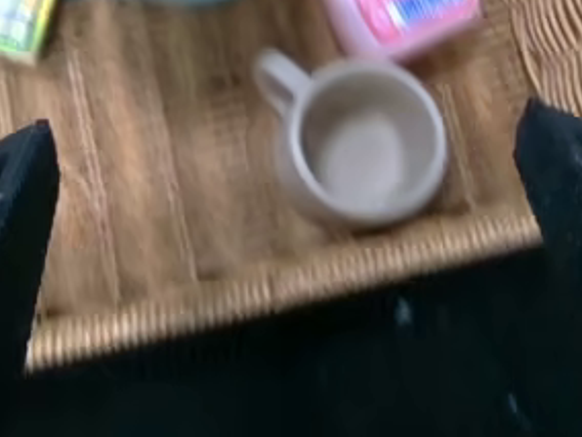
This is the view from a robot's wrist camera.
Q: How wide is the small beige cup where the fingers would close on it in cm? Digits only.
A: 5.6
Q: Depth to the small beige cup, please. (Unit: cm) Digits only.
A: 23.8
